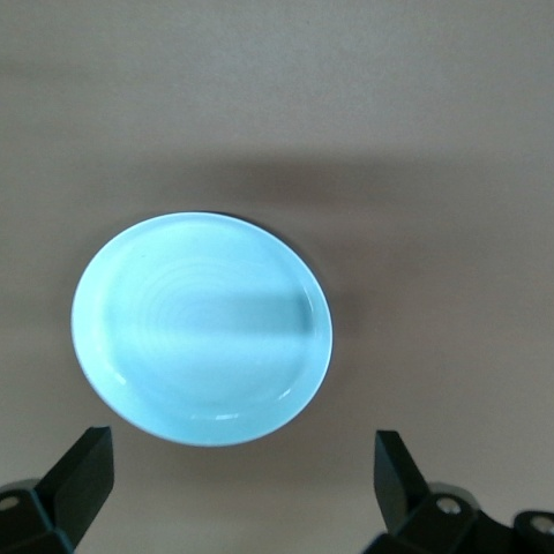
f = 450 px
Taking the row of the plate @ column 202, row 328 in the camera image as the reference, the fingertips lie below it.
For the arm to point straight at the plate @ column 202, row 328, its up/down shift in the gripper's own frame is 3 millimeters up.
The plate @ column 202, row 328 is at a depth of 335 millimeters.
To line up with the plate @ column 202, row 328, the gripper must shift left.
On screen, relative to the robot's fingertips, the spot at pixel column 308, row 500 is lower.
